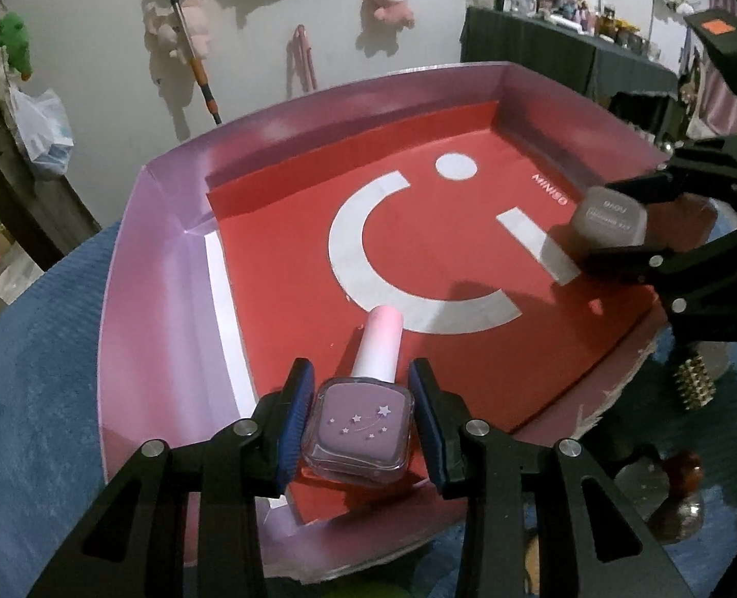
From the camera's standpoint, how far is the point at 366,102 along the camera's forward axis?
0.197 m

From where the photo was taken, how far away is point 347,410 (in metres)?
0.100

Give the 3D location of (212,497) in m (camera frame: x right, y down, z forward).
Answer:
(-0.032, 0.042, 0.050)

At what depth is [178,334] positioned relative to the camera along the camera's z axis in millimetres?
149

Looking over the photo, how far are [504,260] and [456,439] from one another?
0.419 feet

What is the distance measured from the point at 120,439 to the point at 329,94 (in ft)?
0.736

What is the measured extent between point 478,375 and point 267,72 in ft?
4.043

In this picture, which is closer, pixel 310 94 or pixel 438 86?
pixel 310 94

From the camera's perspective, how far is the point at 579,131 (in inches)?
7.21

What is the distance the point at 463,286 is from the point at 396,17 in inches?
48.00

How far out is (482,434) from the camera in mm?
73

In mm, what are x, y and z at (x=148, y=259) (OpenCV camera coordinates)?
(-118, -20, 140)

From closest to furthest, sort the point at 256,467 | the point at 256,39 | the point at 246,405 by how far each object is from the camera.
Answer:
1. the point at 256,467
2. the point at 246,405
3. the point at 256,39

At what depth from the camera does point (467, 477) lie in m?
0.065

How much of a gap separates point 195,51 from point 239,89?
275 millimetres

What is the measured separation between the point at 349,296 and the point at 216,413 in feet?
0.305

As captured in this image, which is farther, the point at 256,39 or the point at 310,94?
the point at 256,39

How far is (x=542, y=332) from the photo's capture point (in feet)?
0.474

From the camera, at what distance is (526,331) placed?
0.479 ft

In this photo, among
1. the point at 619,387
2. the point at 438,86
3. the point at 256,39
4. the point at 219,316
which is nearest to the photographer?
the point at 619,387

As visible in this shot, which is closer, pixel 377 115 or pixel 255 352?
pixel 255 352

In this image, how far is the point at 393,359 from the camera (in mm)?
122

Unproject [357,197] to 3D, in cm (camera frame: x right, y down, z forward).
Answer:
(-0.8, -7.0, 20.9)
